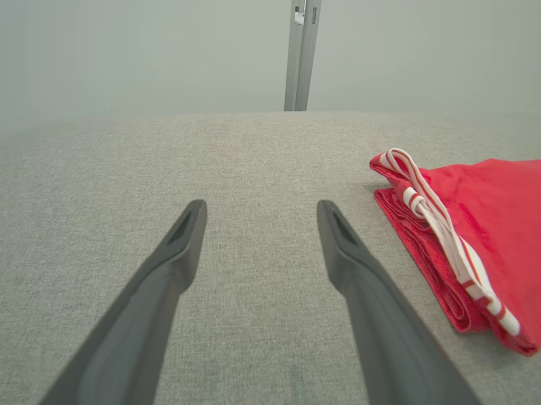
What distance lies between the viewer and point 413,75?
77.6cm

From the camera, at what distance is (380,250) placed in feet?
0.735

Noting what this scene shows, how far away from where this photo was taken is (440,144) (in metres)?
0.363

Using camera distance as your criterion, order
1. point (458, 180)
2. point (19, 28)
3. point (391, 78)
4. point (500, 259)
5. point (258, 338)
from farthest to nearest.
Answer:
1. point (391, 78)
2. point (19, 28)
3. point (458, 180)
4. point (500, 259)
5. point (258, 338)

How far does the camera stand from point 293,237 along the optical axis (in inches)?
9.02

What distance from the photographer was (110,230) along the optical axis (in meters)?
0.222

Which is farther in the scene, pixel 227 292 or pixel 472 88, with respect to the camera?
pixel 472 88

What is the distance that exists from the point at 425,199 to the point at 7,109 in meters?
0.962

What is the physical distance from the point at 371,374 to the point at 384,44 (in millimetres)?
838

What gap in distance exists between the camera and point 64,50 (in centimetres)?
59.6

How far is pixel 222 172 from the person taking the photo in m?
0.291

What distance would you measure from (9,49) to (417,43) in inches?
40.35

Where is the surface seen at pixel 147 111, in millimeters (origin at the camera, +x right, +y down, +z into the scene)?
(-333, -251, 715)

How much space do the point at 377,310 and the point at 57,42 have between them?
84.2 cm

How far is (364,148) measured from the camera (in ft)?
1.138

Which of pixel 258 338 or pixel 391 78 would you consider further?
pixel 391 78

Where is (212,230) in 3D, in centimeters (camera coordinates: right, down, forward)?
(-4.9, 2.4, 22.9)

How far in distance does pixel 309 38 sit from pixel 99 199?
645 mm

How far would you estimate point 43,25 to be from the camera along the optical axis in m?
0.555

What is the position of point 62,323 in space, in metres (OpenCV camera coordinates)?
(-0.134, 0.079, 0.167)

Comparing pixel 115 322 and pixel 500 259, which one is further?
pixel 500 259

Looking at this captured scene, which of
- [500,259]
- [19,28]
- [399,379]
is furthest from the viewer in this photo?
[19,28]

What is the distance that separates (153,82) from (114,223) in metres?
0.581
